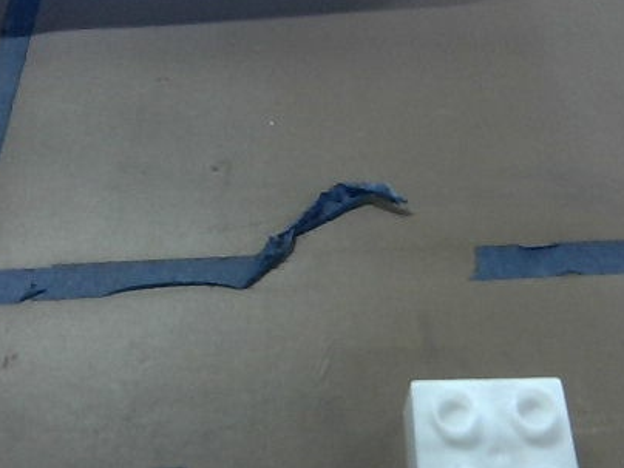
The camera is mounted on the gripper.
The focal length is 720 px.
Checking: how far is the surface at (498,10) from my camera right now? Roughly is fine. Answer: 237 millimetres.
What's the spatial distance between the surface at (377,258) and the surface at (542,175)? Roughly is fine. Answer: 55 millimetres.
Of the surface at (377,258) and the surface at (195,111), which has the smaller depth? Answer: The surface at (377,258).
